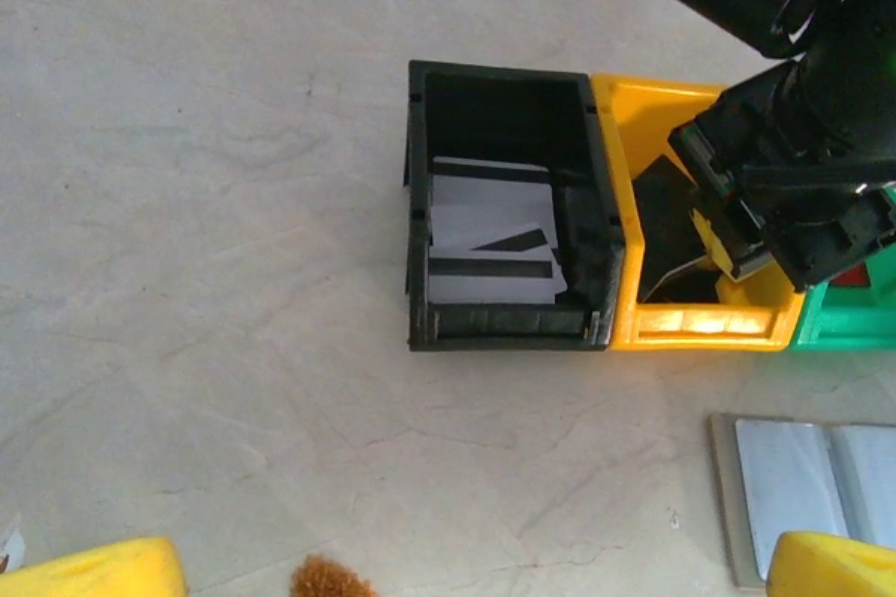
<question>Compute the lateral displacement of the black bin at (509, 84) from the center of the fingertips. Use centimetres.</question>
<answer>right: 2.5</answer>
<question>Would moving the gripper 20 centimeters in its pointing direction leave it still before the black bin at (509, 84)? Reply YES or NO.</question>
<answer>YES.</answer>
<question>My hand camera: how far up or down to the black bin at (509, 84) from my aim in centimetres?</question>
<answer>up: 5.8</answer>
